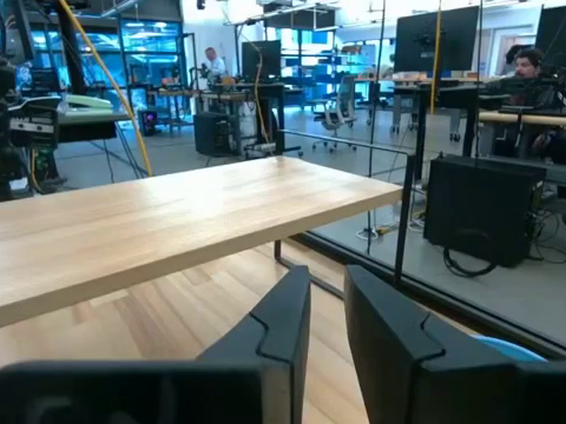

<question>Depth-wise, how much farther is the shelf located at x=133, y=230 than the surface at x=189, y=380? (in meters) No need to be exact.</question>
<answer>Around 0.2 m.</answer>
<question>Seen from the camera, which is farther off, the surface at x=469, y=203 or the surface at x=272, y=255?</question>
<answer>The surface at x=469, y=203.</answer>
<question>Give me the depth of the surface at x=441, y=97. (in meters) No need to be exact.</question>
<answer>Around 2.3 m.</answer>
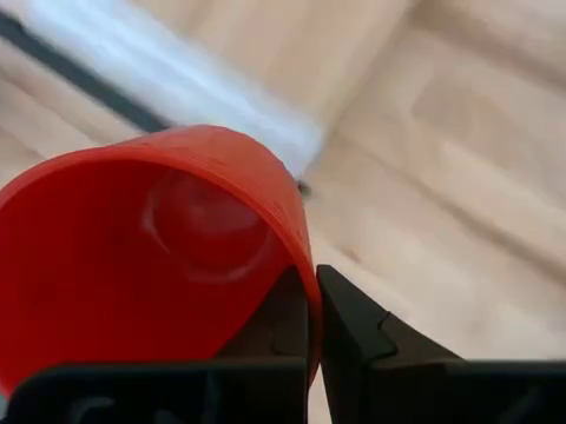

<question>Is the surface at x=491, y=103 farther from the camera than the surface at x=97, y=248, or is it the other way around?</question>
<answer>The surface at x=491, y=103.</answer>
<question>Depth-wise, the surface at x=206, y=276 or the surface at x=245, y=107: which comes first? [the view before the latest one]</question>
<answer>The surface at x=206, y=276.</answer>
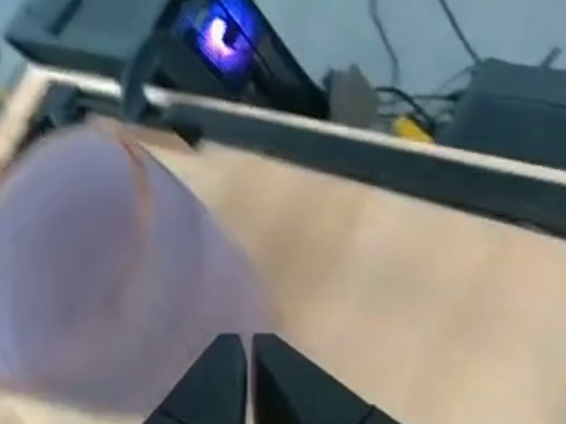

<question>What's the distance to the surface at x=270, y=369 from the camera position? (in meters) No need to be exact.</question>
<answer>Around 0.1 m.</answer>
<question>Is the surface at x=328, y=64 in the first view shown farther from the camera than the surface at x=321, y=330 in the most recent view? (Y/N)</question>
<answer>Y.</answer>
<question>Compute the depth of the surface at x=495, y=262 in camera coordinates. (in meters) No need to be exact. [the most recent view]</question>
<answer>Around 0.2 m.</answer>
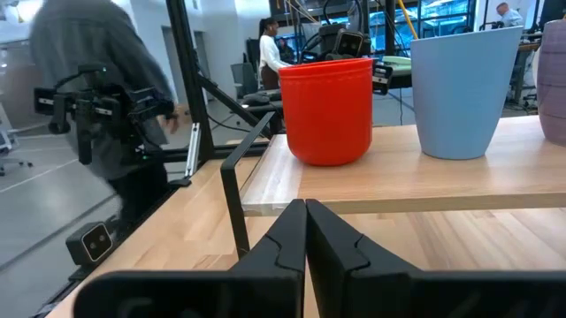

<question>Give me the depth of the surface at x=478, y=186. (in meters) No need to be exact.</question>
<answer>Around 0.2 m.</answer>
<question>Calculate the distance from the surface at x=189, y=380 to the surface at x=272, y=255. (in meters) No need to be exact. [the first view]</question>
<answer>Around 0.5 m.</answer>
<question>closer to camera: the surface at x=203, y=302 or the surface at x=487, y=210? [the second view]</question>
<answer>The surface at x=203, y=302.</answer>
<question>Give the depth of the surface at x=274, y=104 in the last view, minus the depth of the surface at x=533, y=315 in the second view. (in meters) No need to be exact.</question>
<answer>0.8 m.</answer>
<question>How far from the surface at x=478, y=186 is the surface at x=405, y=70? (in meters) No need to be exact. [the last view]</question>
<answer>Around 1.0 m.</answer>
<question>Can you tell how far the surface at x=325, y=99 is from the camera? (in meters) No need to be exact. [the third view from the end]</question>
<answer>Around 0.3 m.</answer>
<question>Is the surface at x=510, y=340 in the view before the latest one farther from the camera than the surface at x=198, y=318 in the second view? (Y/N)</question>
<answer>Y.</answer>
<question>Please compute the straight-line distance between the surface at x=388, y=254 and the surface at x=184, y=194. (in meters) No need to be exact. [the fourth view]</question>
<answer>Around 0.6 m.</answer>
